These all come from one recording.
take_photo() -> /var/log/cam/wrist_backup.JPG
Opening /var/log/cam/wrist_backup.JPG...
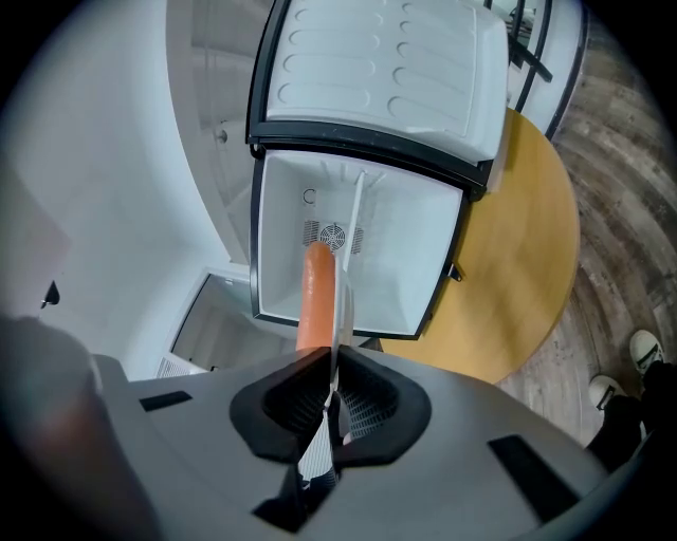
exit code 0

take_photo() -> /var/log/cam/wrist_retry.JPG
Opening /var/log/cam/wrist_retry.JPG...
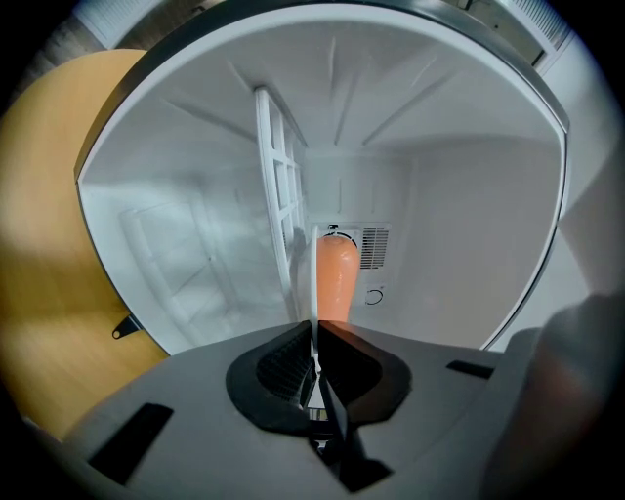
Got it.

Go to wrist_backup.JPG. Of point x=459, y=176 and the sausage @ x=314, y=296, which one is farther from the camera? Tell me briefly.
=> Looks like point x=459, y=176.
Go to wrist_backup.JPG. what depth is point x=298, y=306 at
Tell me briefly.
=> Maybe 430 millimeters.
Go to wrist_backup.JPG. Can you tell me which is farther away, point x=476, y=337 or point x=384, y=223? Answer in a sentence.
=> Point x=384, y=223 is more distant.
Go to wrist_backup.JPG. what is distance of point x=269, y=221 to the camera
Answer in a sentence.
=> I'd say 336 millimeters.
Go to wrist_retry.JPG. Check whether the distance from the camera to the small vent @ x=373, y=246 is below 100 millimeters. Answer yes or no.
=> no
